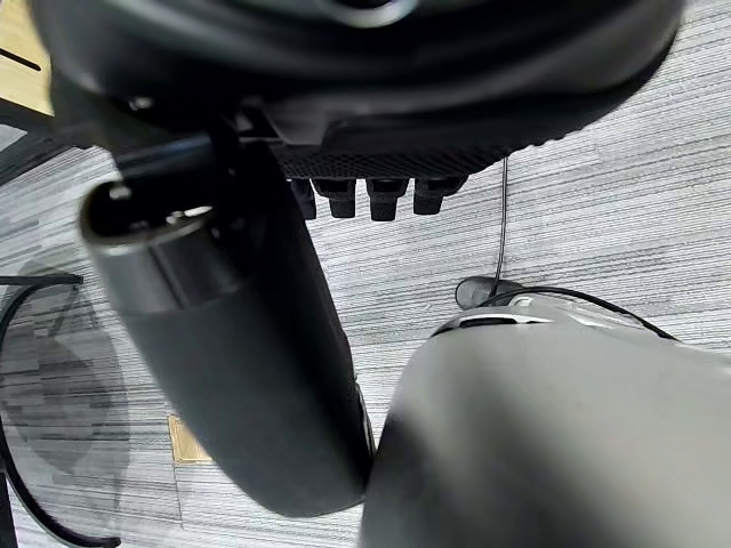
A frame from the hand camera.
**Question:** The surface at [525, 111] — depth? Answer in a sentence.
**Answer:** I'd estimate 6.4 cm.

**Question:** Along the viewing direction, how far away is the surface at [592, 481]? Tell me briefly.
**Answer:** Around 7.6 cm.

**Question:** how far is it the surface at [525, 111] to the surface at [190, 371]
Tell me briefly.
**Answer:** Roughly 7.9 cm.

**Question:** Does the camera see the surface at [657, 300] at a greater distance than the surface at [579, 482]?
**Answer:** Yes.

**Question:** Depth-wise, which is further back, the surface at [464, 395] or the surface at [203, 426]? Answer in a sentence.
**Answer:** My answer is the surface at [464, 395].

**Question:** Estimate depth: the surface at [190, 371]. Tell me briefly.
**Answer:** 6.4 cm, roughly.

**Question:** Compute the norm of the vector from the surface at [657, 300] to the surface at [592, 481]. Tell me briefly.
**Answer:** 63.1 cm

